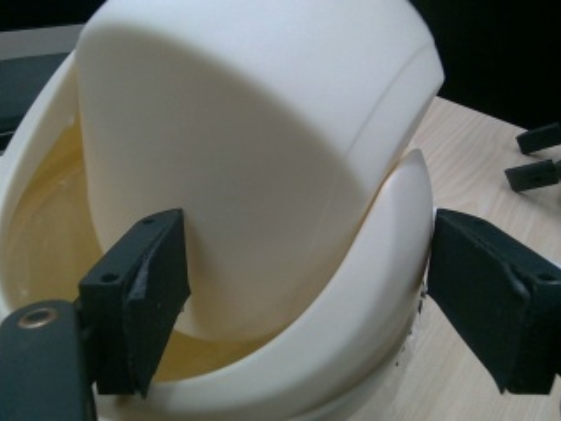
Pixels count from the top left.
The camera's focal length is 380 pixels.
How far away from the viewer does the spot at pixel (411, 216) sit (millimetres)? 86 mm
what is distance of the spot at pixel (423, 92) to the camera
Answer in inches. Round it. 3 in
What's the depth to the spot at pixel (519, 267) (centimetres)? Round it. 7 cm
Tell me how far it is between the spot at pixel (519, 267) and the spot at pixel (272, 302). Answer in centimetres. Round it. 6 cm
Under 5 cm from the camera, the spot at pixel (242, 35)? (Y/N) N
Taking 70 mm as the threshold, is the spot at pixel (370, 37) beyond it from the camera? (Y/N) Y
